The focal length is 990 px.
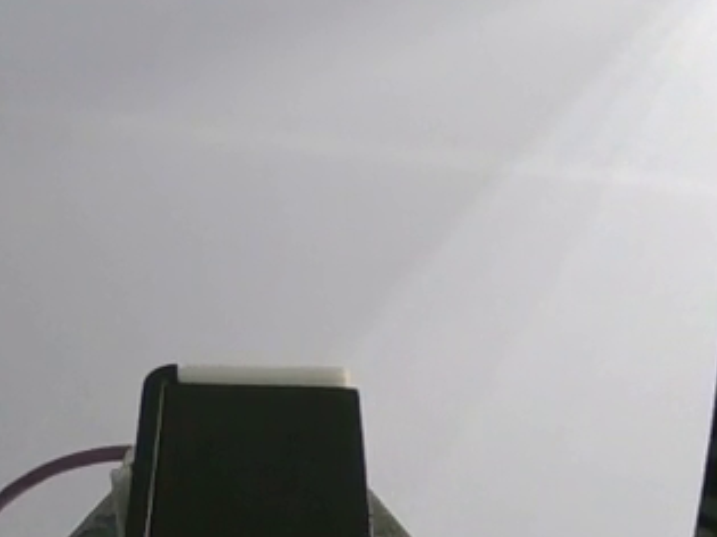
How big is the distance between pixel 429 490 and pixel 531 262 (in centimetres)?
20.9

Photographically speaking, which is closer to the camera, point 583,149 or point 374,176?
point 374,176

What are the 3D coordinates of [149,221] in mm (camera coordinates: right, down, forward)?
(-157, -34, 732)

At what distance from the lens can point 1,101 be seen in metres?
0.692

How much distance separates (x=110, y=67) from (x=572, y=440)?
1.623 ft

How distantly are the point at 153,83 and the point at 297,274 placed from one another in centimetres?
17.9

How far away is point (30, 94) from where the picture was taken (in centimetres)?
70.0

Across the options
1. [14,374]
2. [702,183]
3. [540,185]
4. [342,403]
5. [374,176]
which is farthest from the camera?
[702,183]

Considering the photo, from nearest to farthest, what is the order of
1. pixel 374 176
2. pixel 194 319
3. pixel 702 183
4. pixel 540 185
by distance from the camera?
1. pixel 194 319
2. pixel 374 176
3. pixel 540 185
4. pixel 702 183

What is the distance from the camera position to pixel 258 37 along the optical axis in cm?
76.0

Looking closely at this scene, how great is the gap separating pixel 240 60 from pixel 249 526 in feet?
2.272

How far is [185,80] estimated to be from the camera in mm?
740

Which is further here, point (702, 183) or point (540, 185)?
point (702, 183)

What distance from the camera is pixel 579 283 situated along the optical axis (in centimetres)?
86.6

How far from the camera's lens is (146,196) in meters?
0.731

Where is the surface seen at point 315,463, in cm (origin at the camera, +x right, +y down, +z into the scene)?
(-0.4, 1.9, 9.7)

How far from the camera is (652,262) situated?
2.926ft

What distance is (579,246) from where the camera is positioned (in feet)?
2.837

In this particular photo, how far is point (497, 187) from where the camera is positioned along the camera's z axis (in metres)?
0.835

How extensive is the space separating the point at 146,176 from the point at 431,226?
23.3 cm

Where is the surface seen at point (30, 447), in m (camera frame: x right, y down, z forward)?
(-0.244, 0.132, 0.704)

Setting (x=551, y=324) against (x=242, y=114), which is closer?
(x=242, y=114)

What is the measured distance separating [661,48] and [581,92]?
0.086 m
